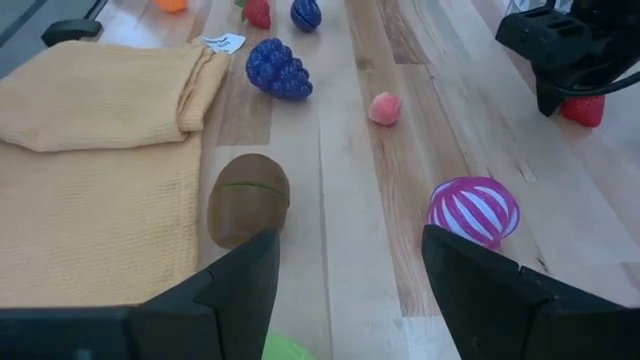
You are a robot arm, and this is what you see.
Operator: Which way, right or left in the image, would the brown kiwi be shoved if the strawberry at [583, 109] were pushed straight into it?
Robot: left
Operator: If the strawberry at [583, 109] were nudged slightly leftward in the image, would it get farther sideways from the brown kiwi?
Robot: no
Operator: If the goal is to get the yellow cloth at [105, 103] nearer the photo's vertical midline, should I tap its left or right side?
Robot: left
Operator: If y grows downward from the top of the photo, does the brown kiwi have a bigger y than the strawberry at [583, 109]?
Robot: yes
